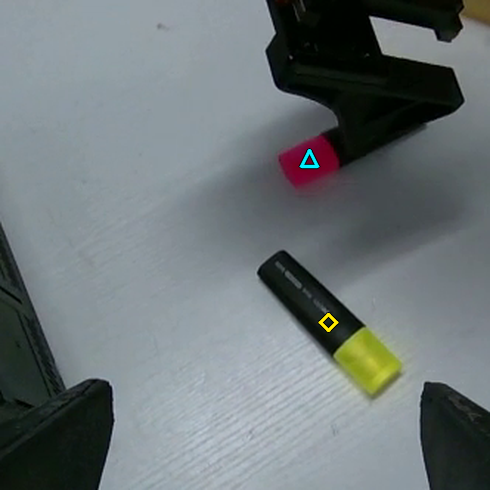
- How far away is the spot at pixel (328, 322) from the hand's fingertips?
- Roughly 19.8 cm.
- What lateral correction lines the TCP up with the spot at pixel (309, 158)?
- It's 2.0 cm to the right.
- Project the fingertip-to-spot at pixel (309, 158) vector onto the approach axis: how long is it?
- Close to 24.4 cm.
